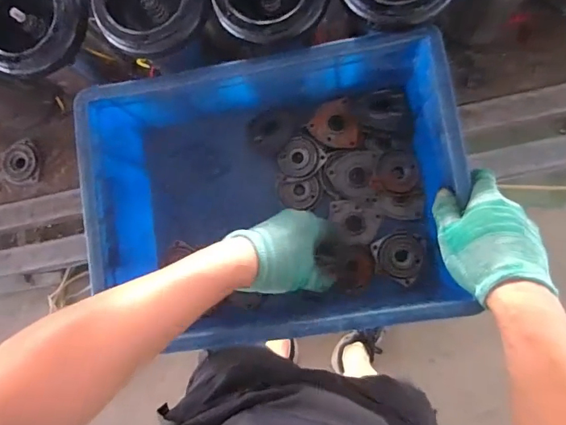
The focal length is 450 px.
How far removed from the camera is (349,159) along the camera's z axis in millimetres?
581

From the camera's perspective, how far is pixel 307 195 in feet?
1.96

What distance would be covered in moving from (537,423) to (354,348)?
90.3 centimetres

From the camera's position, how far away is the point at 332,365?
4.265 feet

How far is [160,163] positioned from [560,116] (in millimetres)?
544

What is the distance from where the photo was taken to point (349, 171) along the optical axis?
1.908 ft

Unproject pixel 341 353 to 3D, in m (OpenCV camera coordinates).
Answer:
(0.165, 0.396, 1.266)

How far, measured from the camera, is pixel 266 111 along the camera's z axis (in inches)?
24.77

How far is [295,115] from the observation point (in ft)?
2.04

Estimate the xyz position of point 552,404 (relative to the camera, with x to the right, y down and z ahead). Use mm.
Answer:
(201, 143, 337)

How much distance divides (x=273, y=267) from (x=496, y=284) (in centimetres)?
19.5

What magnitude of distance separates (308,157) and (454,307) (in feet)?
0.85

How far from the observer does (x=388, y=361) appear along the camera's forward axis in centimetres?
123.1

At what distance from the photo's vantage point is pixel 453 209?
43.7 centimetres

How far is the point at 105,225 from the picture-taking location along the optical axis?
0.50 meters

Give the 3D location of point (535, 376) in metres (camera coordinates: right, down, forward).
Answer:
(0.196, 0.127, 0.350)

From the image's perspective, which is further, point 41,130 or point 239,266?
point 41,130

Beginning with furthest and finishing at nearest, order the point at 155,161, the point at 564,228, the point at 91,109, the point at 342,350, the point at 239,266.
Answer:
the point at 564,228 → the point at 342,350 → the point at 155,161 → the point at 91,109 → the point at 239,266

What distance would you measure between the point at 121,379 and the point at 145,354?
26 mm

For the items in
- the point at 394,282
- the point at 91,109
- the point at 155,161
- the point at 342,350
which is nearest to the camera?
the point at 91,109

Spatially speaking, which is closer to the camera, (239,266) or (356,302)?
(239,266)

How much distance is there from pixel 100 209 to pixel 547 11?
615mm

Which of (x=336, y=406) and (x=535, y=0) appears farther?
(x=535, y=0)
